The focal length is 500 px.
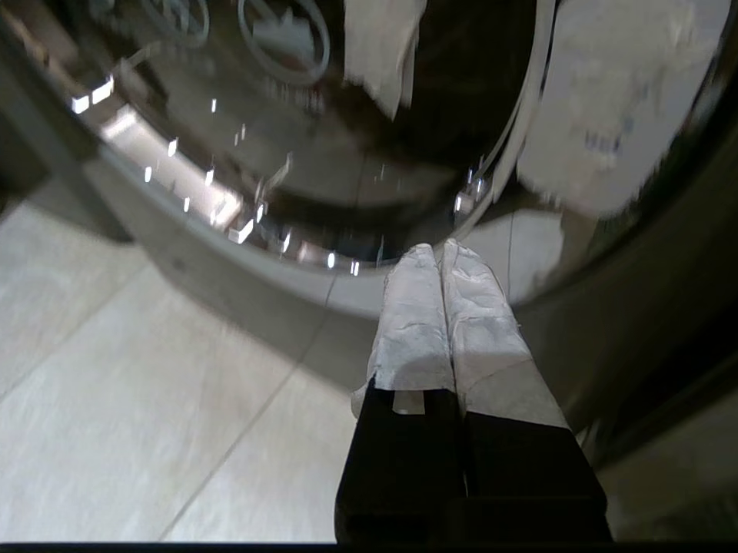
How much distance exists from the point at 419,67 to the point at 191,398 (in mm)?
642

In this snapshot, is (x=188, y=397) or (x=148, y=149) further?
(x=188, y=397)

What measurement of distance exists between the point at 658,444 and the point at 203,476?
0.559 meters

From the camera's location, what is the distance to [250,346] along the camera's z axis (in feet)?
2.572

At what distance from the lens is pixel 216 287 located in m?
0.688

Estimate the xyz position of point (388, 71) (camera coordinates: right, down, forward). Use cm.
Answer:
(1.0, -10.6, 25.7)

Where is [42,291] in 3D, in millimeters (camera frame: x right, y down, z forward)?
(-545, 25, 862)

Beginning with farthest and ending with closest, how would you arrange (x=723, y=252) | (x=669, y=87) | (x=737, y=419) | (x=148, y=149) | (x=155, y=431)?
(x=155, y=431) → (x=148, y=149) → (x=737, y=419) → (x=723, y=252) → (x=669, y=87)

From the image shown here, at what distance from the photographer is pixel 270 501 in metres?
0.660

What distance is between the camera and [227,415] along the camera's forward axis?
728mm

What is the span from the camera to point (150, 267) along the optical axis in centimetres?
87.6

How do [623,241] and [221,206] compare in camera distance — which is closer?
[623,241]

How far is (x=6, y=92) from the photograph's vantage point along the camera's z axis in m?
0.634

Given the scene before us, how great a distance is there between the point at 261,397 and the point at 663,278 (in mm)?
598

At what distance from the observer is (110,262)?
887mm

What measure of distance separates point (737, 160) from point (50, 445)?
84.4 centimetres

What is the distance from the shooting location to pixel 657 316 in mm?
297

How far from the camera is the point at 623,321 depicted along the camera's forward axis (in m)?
0.308

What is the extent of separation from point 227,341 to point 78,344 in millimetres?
233

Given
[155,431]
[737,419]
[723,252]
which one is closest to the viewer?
[723,252]

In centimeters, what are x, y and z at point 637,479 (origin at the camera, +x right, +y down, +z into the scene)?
(24.9, 18.9, 44.5)

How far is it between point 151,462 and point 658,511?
0.622m
